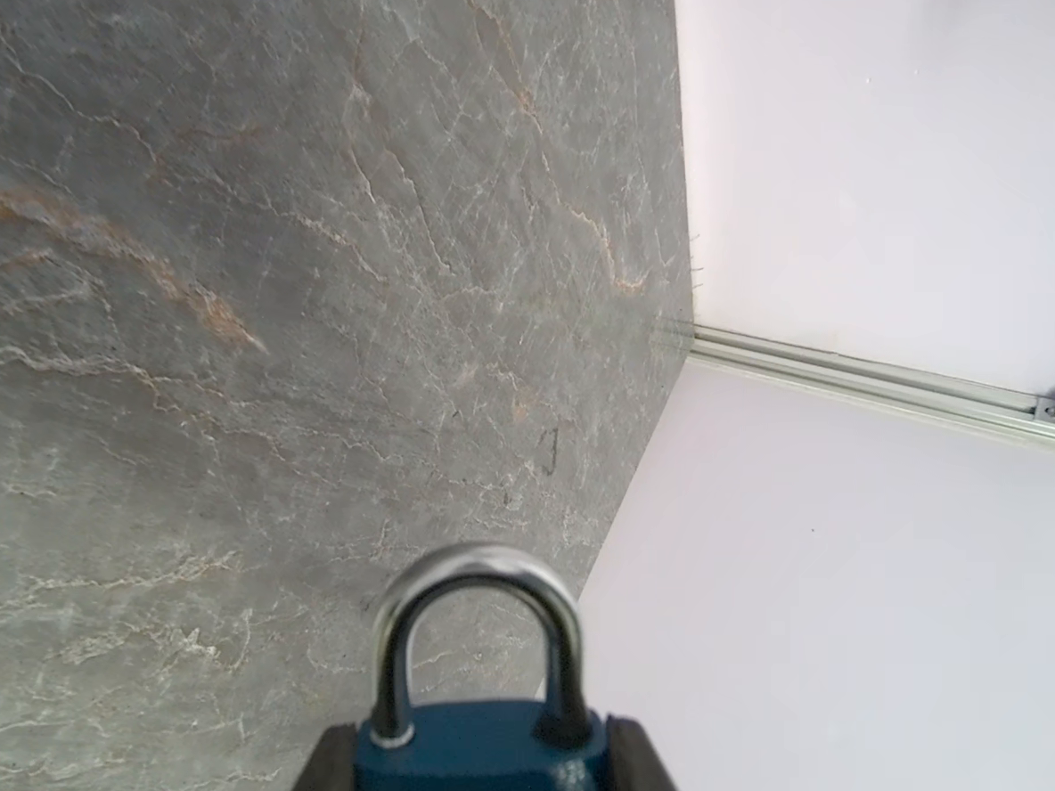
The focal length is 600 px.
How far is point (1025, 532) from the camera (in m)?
0.592
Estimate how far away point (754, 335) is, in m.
0.768
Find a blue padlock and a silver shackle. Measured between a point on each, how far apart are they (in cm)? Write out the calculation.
Blue padlock: pixel (484, 778), depth ≈ 8.2 cm
Silver shackle: pixel (453, 567), depth ≈ 9.0 cm
Gap in the image plane ≈ 2.6 cm
Depth gap = 9.0 - 8.2 = 0.8 cm
Straight-line distance = √(gap in the image plane² + depth gap²) = √(2.6² + 0.8²) = 2.7 cm
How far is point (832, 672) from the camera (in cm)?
59.3
